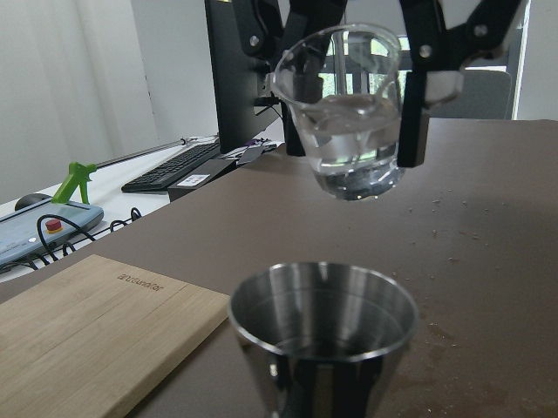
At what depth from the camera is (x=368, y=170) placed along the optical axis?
0.183 metres

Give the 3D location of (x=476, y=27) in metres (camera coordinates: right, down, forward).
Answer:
(0.076, -0.071, 0.155)

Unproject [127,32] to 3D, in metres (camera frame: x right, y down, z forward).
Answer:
(-0.788, -0.929, 2.102)

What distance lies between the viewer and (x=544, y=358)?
1.108 ft

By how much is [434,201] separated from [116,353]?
51.3 cm

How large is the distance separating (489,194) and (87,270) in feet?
2.006

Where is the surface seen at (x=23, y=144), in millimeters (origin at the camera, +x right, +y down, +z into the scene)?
(-1475, -382, 2326)

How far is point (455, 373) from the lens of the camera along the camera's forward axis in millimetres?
332

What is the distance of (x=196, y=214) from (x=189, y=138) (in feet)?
3.259

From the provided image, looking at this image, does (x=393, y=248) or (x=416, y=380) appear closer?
(x=416, y=380)

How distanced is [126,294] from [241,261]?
0.147m

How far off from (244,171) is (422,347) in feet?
1.977

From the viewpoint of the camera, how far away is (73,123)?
243.4 cm

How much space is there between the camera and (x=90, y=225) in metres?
0.906

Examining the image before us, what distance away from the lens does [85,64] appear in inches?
89.23

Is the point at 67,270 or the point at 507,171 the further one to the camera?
the point at 507,171

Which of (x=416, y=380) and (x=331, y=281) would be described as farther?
(x=416, y=380)

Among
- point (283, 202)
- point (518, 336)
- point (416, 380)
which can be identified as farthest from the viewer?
point (283, 202)

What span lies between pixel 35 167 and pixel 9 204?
1469mm

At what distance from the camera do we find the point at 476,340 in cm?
36.5

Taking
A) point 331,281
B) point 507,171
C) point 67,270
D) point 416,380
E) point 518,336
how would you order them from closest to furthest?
point 331,281, point 416,380, point 518,336, point 67,270, point 507,171

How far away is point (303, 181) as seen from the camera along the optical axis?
797 millimetres

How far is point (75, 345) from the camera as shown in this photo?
0.378m
